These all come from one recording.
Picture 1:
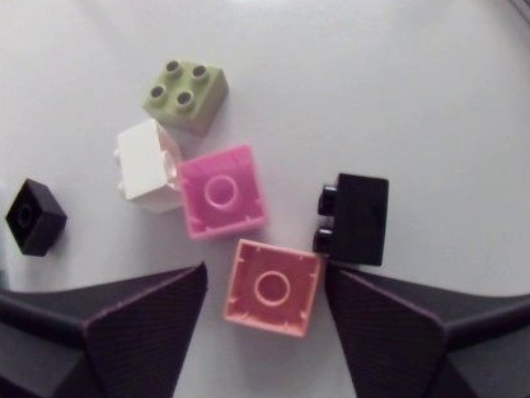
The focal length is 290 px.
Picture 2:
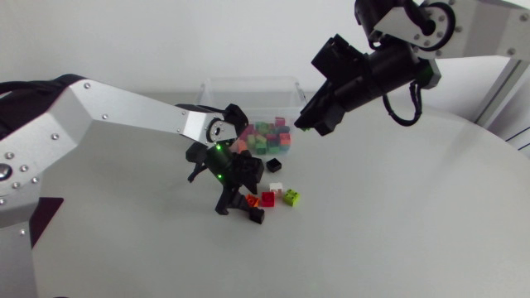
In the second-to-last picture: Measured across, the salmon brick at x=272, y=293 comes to 3.2 centimeters.
